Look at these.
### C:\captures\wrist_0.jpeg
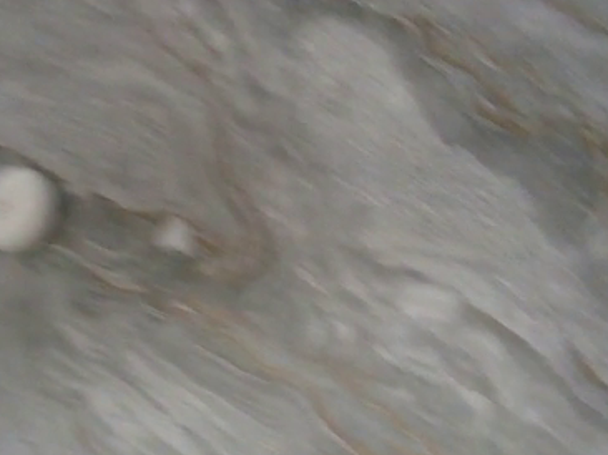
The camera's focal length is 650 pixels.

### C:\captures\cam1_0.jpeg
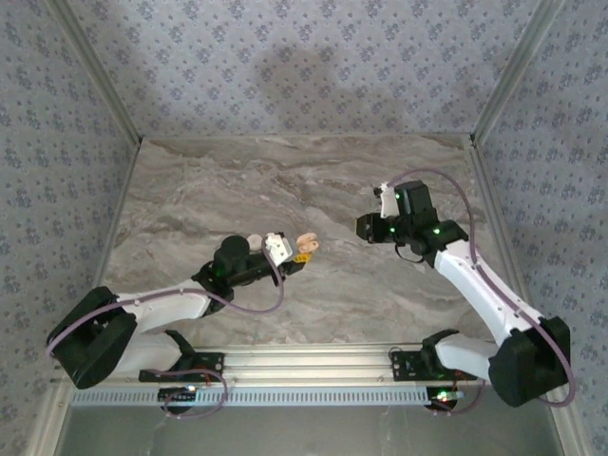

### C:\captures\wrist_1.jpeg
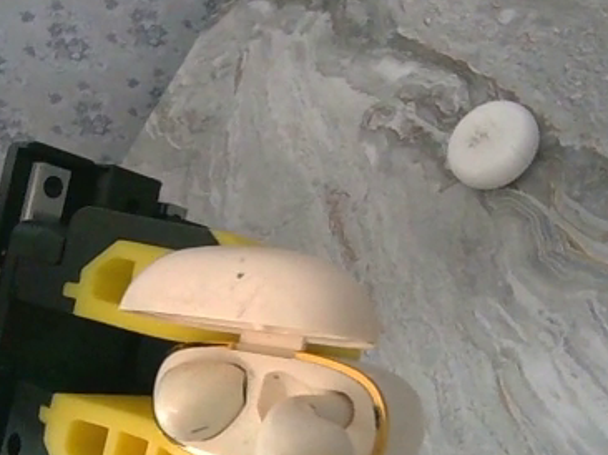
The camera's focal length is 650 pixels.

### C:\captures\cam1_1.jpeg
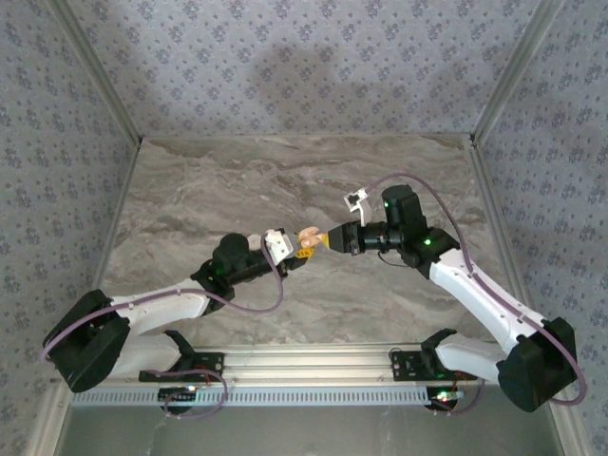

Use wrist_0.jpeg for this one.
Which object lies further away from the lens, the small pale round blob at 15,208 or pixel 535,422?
The small pale round blob at 15,208 is deeper.
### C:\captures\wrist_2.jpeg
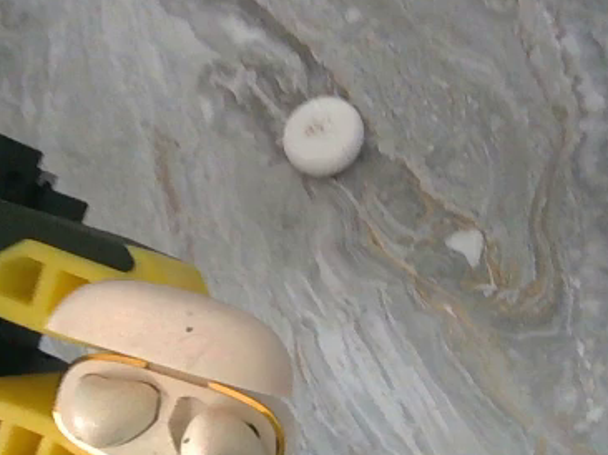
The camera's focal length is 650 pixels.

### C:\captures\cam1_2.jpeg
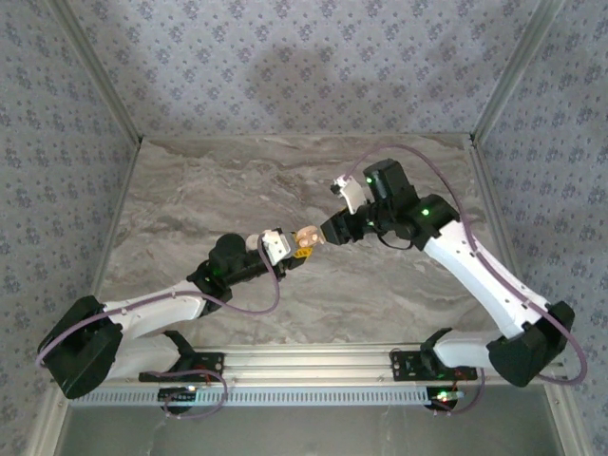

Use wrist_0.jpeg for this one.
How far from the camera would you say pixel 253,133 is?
Its depth is about 32.3 cm.
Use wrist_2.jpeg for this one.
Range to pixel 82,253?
Approximately 14.6 cm.
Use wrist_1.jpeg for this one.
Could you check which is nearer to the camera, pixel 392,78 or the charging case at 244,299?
The charging case at 244,299, by the look of it.
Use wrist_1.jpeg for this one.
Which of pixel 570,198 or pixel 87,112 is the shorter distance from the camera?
Pixel 570,198 is nearer the lens.
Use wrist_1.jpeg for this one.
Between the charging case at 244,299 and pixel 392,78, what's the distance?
Looks like 35.7 cm.
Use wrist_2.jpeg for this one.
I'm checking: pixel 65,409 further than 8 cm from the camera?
yes
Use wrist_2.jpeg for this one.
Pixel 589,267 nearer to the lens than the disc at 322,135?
yes
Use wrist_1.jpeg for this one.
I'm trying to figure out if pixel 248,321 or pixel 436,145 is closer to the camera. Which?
Pixel 248,321.
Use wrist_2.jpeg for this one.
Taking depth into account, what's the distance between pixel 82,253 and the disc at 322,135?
It's about 25.7 cm.
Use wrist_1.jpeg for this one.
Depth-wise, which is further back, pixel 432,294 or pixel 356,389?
The farther one is pixel 432,294.
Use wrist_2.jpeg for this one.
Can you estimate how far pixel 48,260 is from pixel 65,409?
Roughly 3.4 cm in a straight line.
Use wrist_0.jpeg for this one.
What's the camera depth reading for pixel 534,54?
Roughly 27.3 cm.
